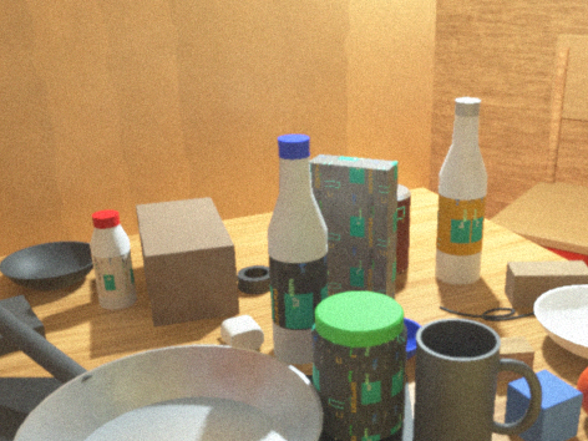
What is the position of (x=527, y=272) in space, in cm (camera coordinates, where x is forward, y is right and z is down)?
(79.9, 27.9, 6.1)

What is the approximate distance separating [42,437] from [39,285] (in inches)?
13.30

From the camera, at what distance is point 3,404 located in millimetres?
668

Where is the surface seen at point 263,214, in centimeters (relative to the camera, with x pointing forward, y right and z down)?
(114.8, -5.0, -0.9)

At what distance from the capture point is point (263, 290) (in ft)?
2.852

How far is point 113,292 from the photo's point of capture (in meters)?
0.839

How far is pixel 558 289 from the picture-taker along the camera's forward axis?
768 mm

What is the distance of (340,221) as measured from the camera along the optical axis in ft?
2.511

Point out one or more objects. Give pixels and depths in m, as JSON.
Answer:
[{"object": "bowl", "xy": [49, 264], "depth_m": 0.962}]

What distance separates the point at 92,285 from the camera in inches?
35.94

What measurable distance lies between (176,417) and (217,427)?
0.042 m

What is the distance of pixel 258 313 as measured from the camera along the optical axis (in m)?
0.821

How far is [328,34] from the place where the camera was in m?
1.099
